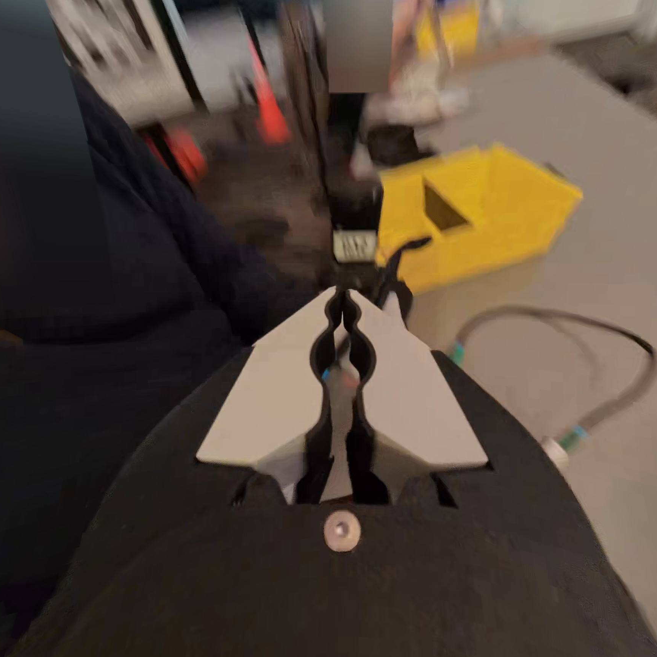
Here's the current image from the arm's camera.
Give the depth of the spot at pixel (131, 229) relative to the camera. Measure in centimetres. Roughly 28.5 centimetres.
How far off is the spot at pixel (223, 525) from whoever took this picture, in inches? Roughly 2.0 inches.
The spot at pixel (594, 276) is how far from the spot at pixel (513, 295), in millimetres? Roughly 124 millimetres.
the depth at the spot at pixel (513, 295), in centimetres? Roughly 44.7 centimetres.
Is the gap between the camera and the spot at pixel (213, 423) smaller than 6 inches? Yes.
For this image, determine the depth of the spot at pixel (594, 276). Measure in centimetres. Roughly 43.9 centimetres.
